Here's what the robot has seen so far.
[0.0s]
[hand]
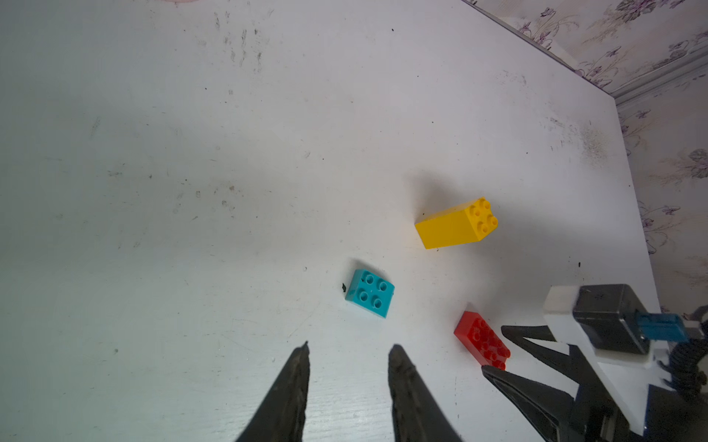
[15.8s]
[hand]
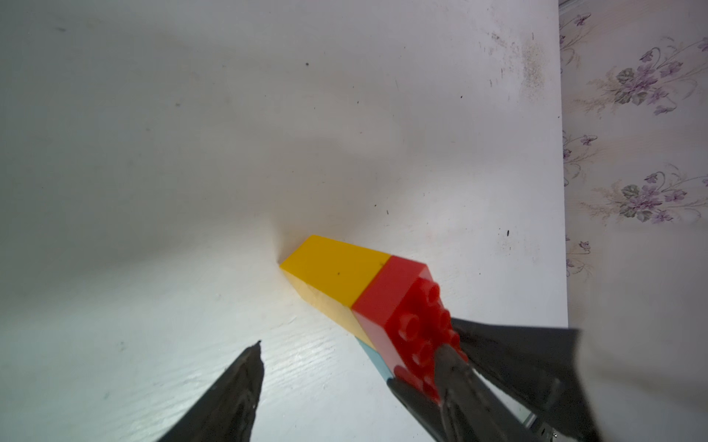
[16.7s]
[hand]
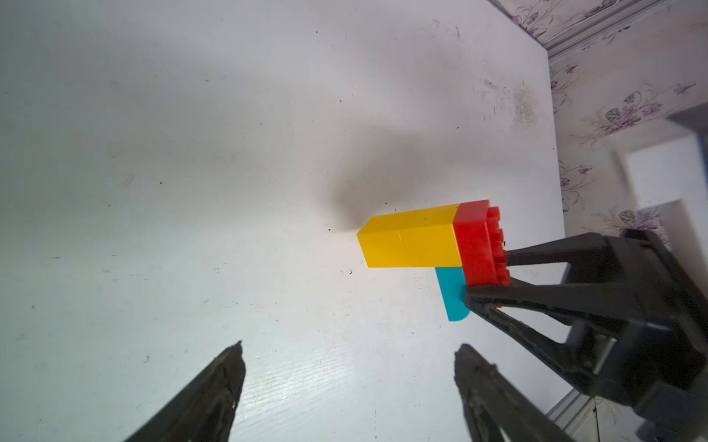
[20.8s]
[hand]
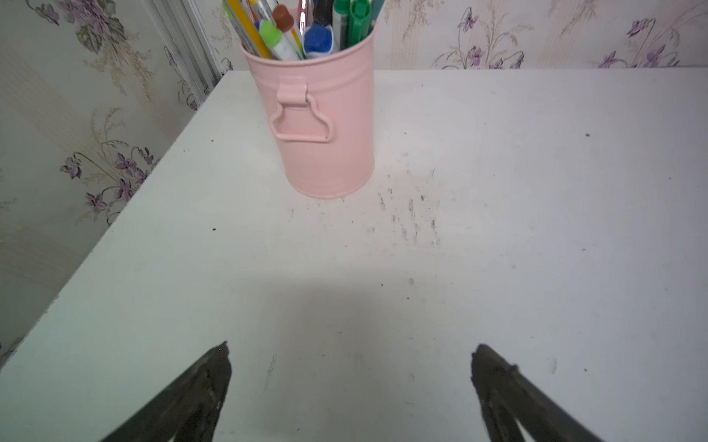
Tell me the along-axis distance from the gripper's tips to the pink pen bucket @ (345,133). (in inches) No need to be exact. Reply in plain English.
The forward distance from the fingertips along the gripper's axis to the pink pen bucket @ (345,133) is 5 inches.

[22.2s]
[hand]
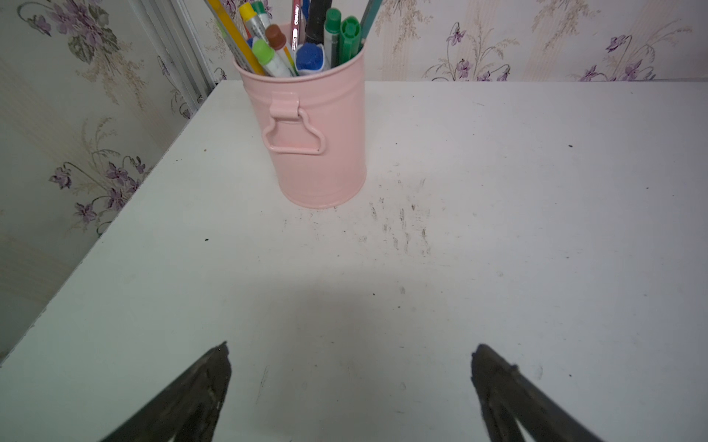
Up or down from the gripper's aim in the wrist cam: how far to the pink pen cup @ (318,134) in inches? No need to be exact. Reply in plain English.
In the wrist camera image, the vertical offset of the pink pen cup @ (318,134) from the gripper's pointing line is 2 inches up.

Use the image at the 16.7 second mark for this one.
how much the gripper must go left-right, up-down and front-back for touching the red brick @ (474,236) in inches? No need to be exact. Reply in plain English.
To land the fingertips on the red brick @ (474,236), translate the gripper 3 inches to the right, 0 inches up and 3 inches forward.

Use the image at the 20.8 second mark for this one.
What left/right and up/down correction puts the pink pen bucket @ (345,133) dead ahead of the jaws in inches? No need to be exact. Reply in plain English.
Aligning the claw with the pink pen bucket @ (345,133) in the tool frame takes 0 inches to the left and 2 inches up.

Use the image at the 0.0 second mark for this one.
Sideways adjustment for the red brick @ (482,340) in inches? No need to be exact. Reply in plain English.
The side offset from the fingertips to the red brick @ (482,340) works out to 6 inches to the right.

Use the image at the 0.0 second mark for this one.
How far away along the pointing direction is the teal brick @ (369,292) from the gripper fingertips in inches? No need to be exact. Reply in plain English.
Measured along the approach axis, the fingertips are short of the teal brick @ (369,292) by 5 inches.

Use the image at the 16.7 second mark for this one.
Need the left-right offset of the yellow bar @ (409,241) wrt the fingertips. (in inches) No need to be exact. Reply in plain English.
The left-right offset of the yellow bar @ (409,241) with respect to the end effector is 2 inches to the right.

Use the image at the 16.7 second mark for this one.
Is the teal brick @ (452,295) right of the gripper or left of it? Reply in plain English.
To center on the teal brick @ (452,295), the arm must translate right.

